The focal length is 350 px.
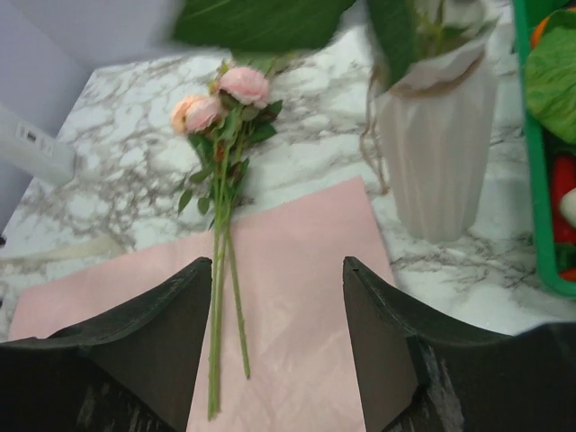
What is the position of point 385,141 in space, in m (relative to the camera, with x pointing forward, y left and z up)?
(0.256, -0.069, 0.055)

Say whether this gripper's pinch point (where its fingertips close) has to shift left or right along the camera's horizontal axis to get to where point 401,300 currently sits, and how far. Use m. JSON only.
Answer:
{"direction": "right", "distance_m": 0.036}

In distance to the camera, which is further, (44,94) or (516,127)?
(44,94)

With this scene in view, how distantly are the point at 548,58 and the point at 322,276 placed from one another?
0.299 metres

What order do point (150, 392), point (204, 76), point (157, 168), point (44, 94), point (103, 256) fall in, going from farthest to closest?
point (44, 94) > point (204, 76) > point (157, 168) > point (103, 256) > point (150, 392)

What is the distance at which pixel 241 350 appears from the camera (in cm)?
40.4

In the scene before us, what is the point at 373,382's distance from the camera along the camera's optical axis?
0.311 feet

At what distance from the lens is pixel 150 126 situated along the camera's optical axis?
65.4 centimetres

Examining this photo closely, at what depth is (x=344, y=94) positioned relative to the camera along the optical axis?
514 mm

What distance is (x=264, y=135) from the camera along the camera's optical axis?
0.525 metres

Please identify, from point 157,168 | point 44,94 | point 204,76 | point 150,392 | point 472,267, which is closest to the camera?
point 150,392

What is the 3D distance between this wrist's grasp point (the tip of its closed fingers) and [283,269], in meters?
0.284

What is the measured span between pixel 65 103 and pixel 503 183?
0.898 metres

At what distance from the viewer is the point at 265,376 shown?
0.382m

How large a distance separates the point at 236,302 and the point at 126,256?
0.705ft

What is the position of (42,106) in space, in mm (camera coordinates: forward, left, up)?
(768, 545, 245)

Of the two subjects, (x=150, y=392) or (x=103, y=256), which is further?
(x=103, y=256)

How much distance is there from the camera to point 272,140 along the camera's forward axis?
52.7 cm

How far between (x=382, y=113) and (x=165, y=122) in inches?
20.20

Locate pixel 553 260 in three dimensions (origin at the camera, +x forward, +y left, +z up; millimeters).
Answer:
(277, -208, -34)

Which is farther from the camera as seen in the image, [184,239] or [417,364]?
[184,239]

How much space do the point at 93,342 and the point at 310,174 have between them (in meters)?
0.424

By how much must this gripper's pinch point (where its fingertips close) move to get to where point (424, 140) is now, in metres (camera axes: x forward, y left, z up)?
(0.082, -0.094, 0.070)

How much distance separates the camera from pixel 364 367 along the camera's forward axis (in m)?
0.105

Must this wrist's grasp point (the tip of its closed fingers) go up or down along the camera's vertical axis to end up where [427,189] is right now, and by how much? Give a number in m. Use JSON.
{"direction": "up", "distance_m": 0.043}

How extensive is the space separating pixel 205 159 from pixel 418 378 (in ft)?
1.495

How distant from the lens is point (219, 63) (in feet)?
2.171
